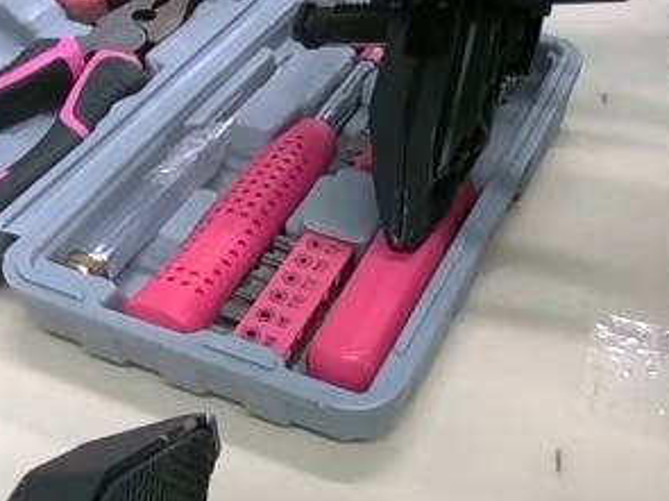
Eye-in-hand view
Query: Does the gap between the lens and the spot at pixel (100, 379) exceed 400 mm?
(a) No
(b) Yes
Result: (a) No
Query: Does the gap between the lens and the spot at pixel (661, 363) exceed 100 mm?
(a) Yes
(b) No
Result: (a) Yes
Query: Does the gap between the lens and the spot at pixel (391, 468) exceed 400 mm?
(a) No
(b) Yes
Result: (a) No
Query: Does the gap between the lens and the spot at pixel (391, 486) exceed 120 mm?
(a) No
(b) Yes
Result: (b) Yes
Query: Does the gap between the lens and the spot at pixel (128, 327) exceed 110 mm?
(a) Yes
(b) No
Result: (a) Yes
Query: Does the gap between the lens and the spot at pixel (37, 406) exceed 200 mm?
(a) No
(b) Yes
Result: (b) Yes
